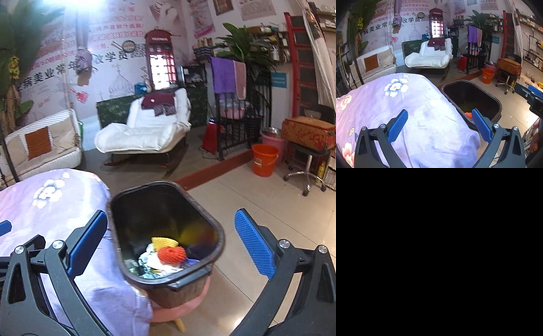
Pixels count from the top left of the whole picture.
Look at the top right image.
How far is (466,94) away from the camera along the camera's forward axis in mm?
479

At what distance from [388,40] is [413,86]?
7.960ft

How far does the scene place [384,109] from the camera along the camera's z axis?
248mm

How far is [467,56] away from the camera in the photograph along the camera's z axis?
1340mm

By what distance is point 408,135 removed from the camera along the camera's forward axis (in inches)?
6.24

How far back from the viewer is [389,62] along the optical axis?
1.19 metres

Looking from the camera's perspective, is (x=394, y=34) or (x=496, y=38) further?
(x=394, y=34)

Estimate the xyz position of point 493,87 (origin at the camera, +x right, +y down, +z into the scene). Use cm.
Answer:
(110.2, 1.4, 137.6)

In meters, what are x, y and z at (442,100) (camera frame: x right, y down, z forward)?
(0.010, 0.047, 0.265)

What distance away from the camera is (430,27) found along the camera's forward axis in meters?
2.16

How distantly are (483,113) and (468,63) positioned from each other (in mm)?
1247

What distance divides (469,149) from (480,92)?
0.32m

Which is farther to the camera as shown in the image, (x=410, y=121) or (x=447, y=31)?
(x=447, y=31)

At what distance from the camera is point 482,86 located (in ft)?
4.65

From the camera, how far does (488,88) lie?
136.8cm

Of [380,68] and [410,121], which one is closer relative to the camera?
[410,121]

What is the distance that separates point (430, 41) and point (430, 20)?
4.033 feet
